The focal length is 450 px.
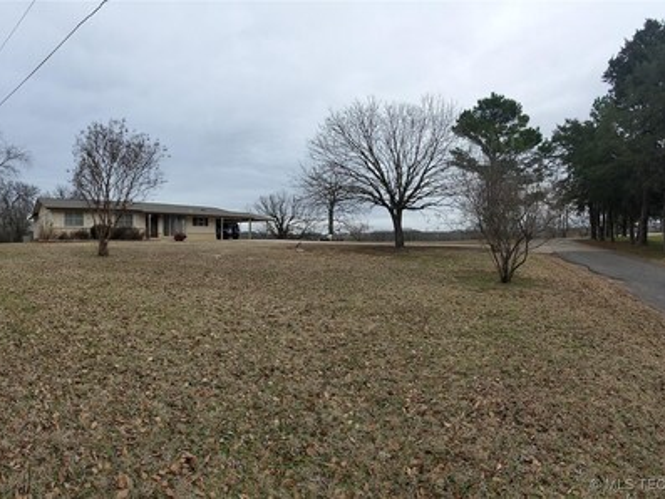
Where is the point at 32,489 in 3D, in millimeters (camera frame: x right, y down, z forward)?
(-2253, 1810, 3108)

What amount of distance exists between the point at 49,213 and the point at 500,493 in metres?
36.5

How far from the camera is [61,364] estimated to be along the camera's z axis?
16.4 feet

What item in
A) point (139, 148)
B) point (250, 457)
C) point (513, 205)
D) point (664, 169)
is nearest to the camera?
point (250, 457)

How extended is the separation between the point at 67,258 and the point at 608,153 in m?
29.2

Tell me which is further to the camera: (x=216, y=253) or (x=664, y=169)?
(x=664, y=169)

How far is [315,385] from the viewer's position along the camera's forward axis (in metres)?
5.21

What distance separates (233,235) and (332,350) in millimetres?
39238

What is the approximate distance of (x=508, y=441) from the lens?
448 cm

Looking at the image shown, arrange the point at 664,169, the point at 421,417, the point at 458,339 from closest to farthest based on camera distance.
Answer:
the point at 421,417
the point at 458,339
the point at 664,169

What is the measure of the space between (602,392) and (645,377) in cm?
109

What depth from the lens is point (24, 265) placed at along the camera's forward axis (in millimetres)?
11935

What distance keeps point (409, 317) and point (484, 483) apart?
4740 mm

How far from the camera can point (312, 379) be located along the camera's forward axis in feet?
17.7

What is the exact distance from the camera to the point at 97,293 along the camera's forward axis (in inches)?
337

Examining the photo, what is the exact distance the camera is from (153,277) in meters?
11.1

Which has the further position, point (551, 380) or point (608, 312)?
point (608, 312)

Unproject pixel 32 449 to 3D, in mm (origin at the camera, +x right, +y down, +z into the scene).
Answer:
(-2531, 1693, 3491)

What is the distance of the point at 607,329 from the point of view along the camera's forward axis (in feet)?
28.9

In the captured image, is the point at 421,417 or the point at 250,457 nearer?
the point at 250,457

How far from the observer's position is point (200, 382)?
4967 millimetres

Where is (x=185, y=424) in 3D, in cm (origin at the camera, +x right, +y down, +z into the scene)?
(-141, 166, 412)

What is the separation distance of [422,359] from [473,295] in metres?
5.21
